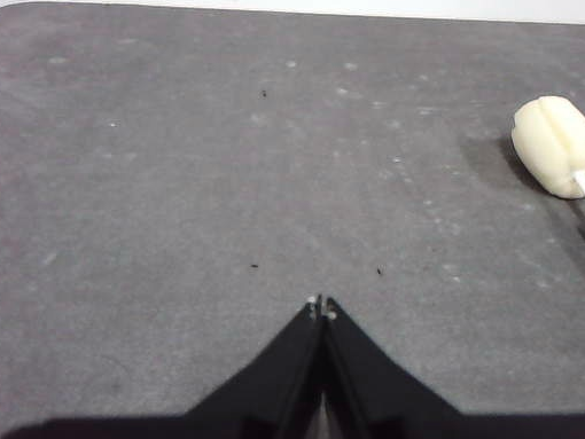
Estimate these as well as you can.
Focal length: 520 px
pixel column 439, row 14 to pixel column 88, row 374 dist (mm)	632
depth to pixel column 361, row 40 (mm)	609
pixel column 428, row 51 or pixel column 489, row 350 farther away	pixel column 428, row 51
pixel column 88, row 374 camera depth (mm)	239
